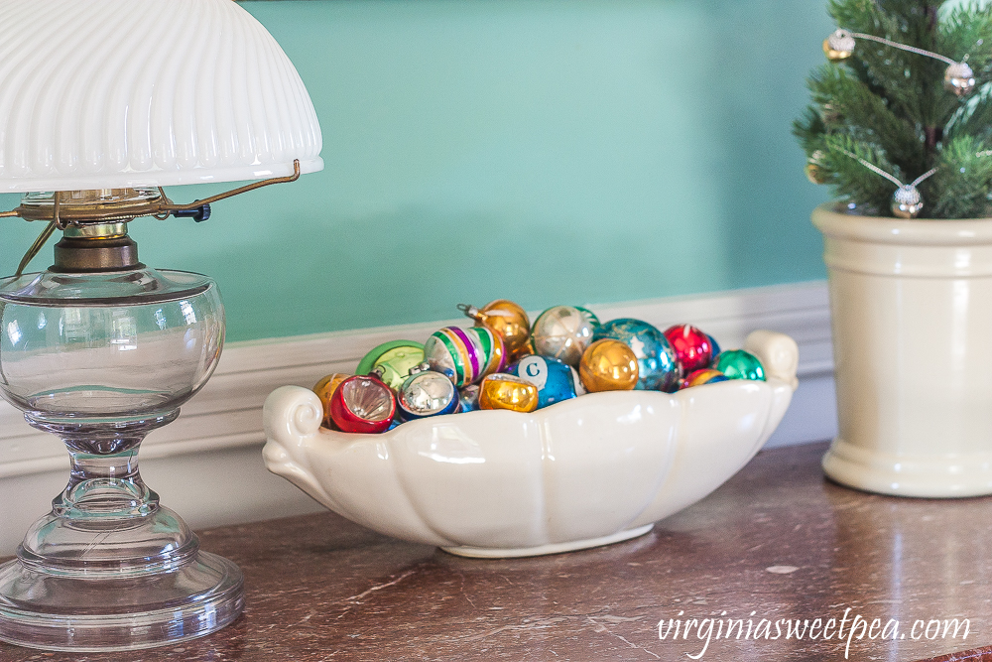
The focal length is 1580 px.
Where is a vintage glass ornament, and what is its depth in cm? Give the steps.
Location: (646, 352)
Endpoints: (616, 320), (678, 388)
Size in the image = sqrt((678 - 616)^2 + (388 - 320)^2) = 92 px
True size: about 6.4 cm
Depth = focal length * true size / size in the image = 1580 * 6.4 / 92 = 109.9 cm
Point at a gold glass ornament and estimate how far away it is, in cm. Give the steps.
Location: (503, 325)
Endpoints: (461, 304), (529, 352)
Size in the image = sqrt((529 - 461)^2 + (352 - 304)^2) = 83 px
True size: about 5.9 cm
Depth = focal length * true size / size in the image = 1580 * 5.9 / 83 = 112.3 cm
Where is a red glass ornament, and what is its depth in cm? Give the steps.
Location: (362, 405)
Endpoints: (330, 406), (395, 404)
Size in the image = sqrt((395 - 330)^2 + (406 - 404)^2) = 65 px
True size: about 4.2 cm
Depth = focal length * true size / size in the image = 1580 * 4.2 / 65 = 102.1 cm
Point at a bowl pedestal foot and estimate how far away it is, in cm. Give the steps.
Location: (549, 548)
Endpoints: (441, 548), (650, 530)
Size in the image = sqrt((650 - 441)^2 + (548 - 530)^2) = 210 px
True size: about 14.3 cm
Depth = focal length * true size / size in the image = 1580 * 14.3 / 210 = 107.6 cm
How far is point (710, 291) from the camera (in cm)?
131.7
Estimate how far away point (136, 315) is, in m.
0.937
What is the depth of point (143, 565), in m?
0.968
